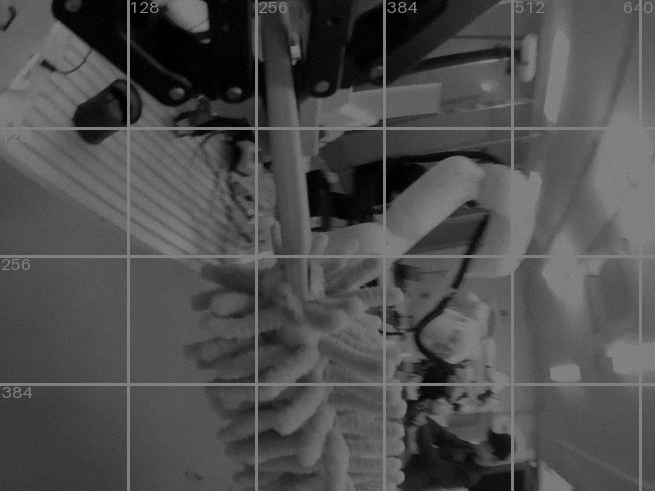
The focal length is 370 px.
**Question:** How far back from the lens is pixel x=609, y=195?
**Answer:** 2.17 m

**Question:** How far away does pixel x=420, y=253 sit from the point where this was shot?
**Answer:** 5.34 m

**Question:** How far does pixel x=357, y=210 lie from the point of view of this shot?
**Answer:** 2.74 m

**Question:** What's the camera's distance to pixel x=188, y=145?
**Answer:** 0.78 m

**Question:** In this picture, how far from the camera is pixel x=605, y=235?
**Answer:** 2.33 m

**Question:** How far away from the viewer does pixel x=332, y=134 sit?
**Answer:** 1.13 m

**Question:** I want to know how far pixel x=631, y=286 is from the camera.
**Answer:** 1.96 m

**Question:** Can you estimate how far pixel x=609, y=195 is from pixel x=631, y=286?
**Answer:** 0.68 m

